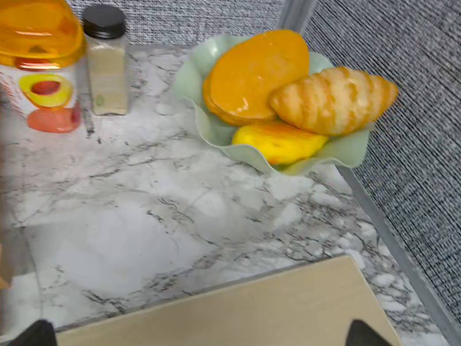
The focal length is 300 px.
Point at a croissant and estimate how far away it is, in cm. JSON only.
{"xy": [338, 99], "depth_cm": 31.4}
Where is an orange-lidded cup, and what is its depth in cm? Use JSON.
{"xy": [24, 27], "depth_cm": 26.0}
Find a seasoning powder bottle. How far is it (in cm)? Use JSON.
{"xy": [104, 22], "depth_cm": 29.6}
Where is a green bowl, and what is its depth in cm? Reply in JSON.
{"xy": [343, 151], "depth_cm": 32.2}
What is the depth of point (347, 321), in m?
0.260
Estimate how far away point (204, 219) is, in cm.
30.4
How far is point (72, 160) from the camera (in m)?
0.324
